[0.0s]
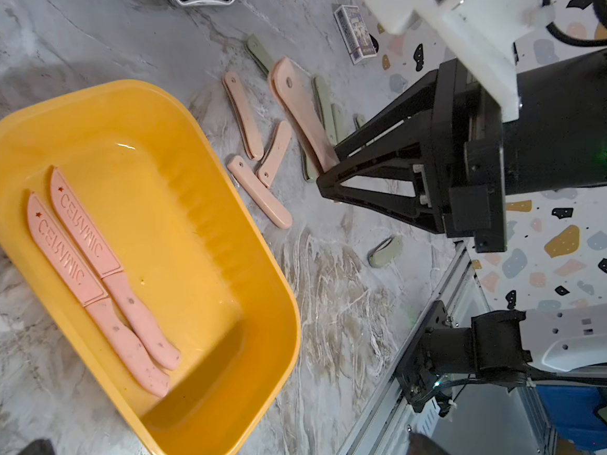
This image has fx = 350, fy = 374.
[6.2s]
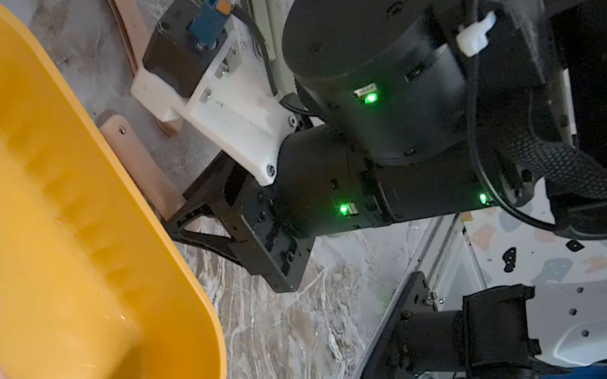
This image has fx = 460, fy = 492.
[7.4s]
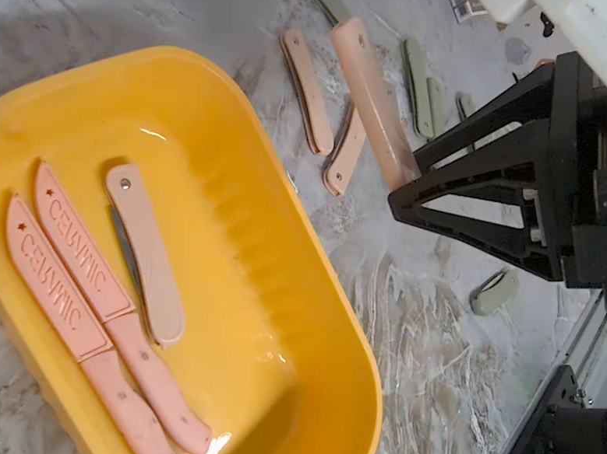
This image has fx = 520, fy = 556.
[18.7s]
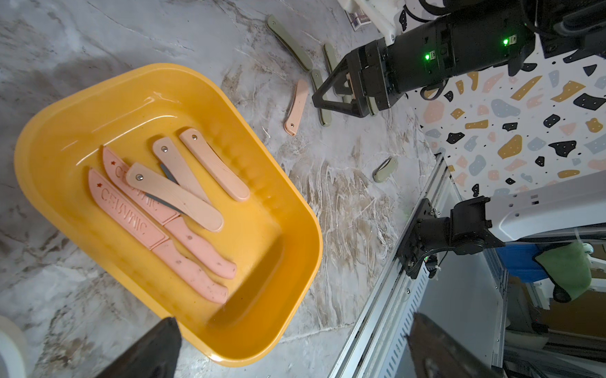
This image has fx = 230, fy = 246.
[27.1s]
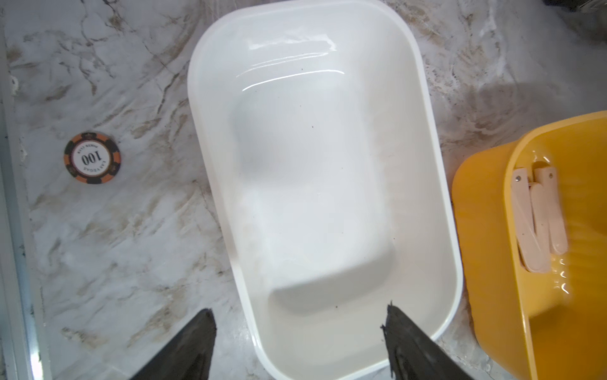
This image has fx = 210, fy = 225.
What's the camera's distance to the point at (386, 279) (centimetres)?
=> 22.2
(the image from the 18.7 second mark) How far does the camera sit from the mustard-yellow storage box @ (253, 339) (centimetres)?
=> 21.2
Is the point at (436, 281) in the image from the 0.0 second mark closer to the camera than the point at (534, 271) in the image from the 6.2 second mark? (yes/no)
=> yes
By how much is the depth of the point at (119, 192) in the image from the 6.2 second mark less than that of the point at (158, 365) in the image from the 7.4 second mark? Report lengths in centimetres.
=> 4.5
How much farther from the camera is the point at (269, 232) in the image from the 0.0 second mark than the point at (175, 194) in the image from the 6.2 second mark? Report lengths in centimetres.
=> 7.2
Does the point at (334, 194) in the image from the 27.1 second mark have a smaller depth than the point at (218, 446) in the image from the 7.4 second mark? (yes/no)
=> yes
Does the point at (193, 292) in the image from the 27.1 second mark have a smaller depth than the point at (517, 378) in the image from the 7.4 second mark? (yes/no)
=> yes
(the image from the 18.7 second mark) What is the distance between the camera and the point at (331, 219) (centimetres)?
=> 38.0
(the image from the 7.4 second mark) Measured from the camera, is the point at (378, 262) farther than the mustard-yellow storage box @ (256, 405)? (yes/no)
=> yes
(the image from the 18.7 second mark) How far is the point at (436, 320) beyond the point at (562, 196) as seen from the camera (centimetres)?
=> 17.2
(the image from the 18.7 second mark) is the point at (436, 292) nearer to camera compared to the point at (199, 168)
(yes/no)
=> no
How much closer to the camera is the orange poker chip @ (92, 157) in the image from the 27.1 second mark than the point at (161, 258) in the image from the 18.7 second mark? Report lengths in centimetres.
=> 3.9
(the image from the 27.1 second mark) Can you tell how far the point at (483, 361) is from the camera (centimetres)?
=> 25.2
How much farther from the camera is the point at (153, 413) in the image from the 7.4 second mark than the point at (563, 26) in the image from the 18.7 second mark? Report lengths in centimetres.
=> 8.8
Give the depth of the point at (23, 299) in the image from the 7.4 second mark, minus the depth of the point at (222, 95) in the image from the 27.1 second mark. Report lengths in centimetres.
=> 5.7
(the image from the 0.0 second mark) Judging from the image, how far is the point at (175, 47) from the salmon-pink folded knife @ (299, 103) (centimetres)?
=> 20.1
